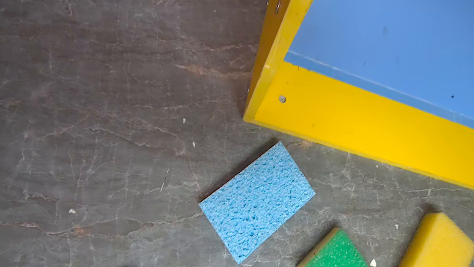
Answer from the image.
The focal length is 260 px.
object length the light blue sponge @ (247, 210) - 119 millimetres
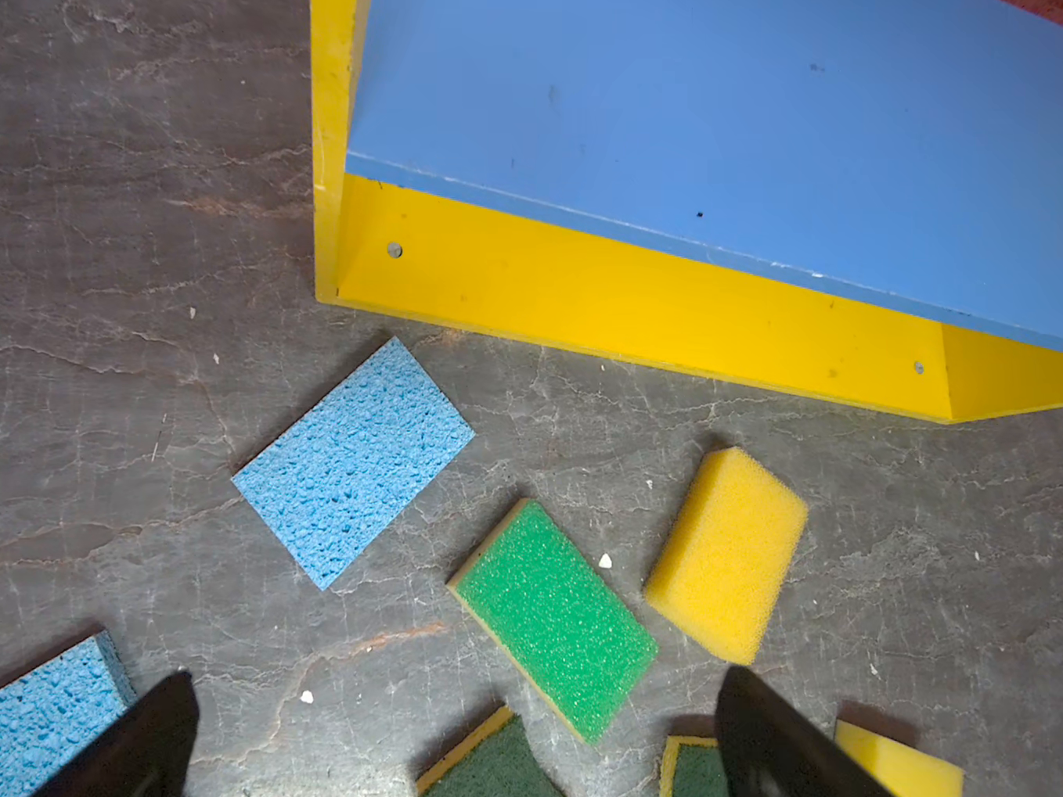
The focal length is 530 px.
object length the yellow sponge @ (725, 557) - 114 millimetres
